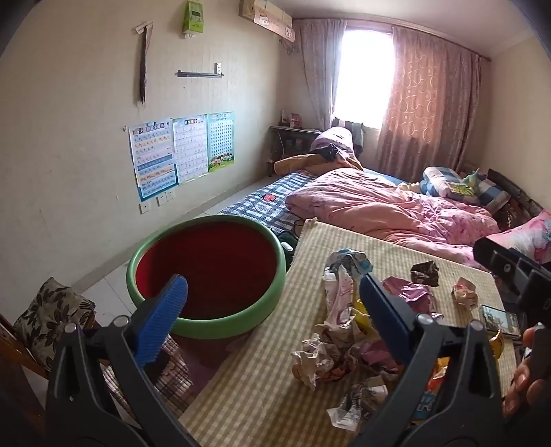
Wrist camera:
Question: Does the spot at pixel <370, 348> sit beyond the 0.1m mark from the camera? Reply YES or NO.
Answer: YES.

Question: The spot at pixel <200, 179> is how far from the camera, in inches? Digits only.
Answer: 75.3

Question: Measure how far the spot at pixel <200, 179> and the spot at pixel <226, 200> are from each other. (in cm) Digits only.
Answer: 45.8

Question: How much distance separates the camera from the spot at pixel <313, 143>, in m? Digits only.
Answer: 2.323

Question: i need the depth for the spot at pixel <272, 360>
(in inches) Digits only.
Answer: 8.5

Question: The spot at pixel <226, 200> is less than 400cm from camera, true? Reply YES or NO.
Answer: YES.

